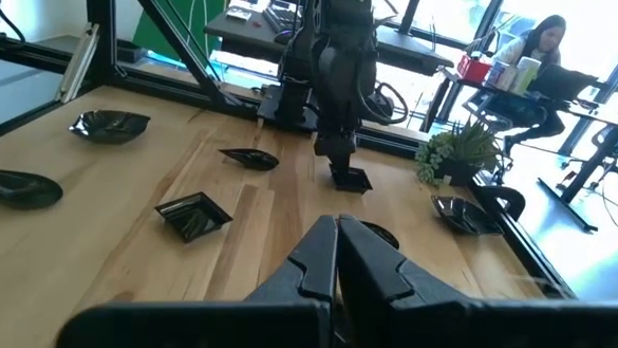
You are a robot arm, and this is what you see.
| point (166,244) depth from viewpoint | 0.354 m |
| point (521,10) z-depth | 3.055 m |
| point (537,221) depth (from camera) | 2.631 m |
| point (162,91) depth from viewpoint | 0.650 m |
